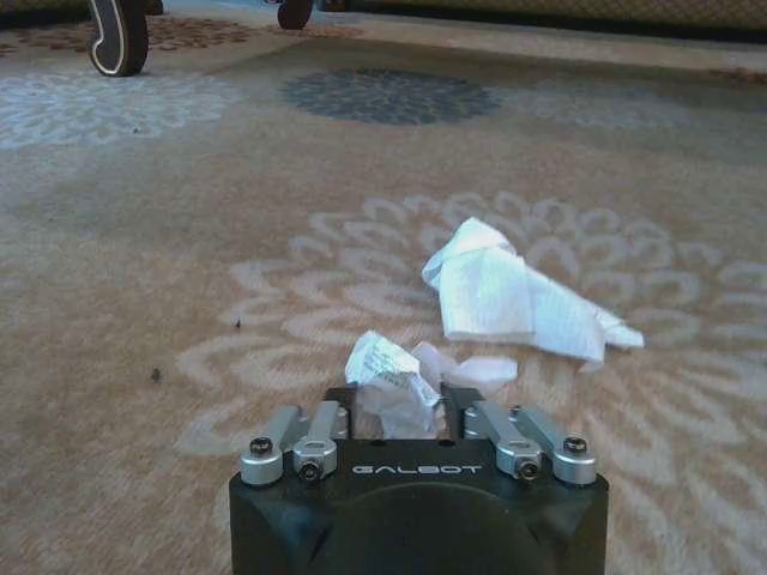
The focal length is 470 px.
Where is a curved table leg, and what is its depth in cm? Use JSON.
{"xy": [118, 50], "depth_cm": 80.9}
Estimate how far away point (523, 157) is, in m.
0.572
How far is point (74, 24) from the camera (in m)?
1.265
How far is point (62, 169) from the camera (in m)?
0.496
